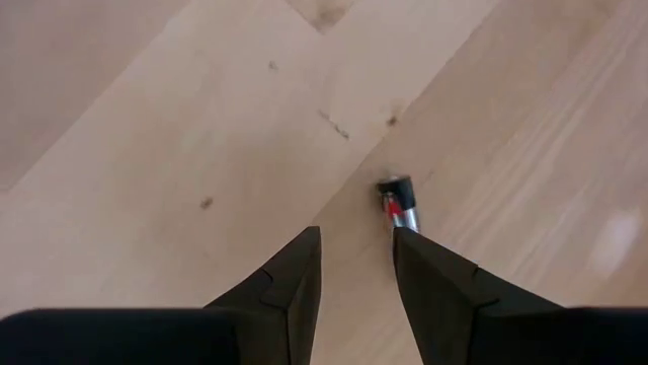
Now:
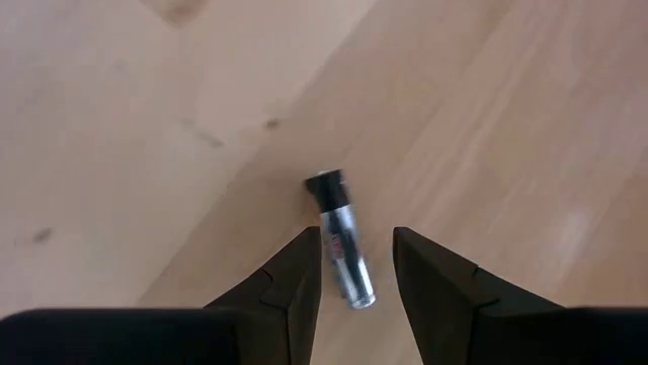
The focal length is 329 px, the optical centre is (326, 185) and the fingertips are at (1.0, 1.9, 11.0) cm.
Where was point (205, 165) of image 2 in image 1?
[334, 154]
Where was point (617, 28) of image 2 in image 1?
out of view
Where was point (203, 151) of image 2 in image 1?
[332, 143]
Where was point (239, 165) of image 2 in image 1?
[361, 157]
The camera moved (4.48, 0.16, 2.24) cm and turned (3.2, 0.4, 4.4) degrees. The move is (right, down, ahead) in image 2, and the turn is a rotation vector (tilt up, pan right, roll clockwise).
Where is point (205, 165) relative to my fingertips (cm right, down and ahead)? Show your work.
Match in image 1: (334, 154)
Lens distortion: small
With the camera's turn undone = (334, 154) rotated by (-3.2, -0.4, -4.4) degrees = (330, 172)
Disparity in x = 330 − 205 = 125 px
Pixels from centre = 330 − 326 = 4 px
Depth = (focal length × move right − pixels from centre × move ahead) / disparity = (329 × 4.48 − 4 × 2.24) / 125 = (1473.92 − 8.96) / 125 = 1464.96 / 125 = 11.7 cm
Right of the camera = (x − centre x) × depth / focal length = (205 − 326) × 11.7 / 329 = -4.3 cm
Down from the camera = (y − centre y) × depth / focal length = (165 − 185) × 11.7 / 329 = -0.7 cm
Offset = (right, down, depth) − fingertips = (-4.3, -0.7, 11.7) − (1.0, 1.9, 11.0) = (-5.3, -2.6, 0.7) cm
Would the fingertips close on that exact spot? no
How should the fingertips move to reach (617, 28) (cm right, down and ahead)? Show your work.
Match in image 1: out of view, so can't triangulate
Depth ≈ 15.6 cm
Right of the camera = (x − centre x) × depth / focal length = (617 − 326) × 15.6 / 329 = 13.8 cm
Down from the camera = (y − centre y) × depth / focal length = (28 − 185) × 15.6 / 329 = -7.4 cm
Offset = (right, down, depth) − fingertips = (13.8, -7.4, 15.6) − (1.0, 1.9, 11.0) = (12.8, -9.3, 4.6) cm
Would the fingertips close on that exact spot? no
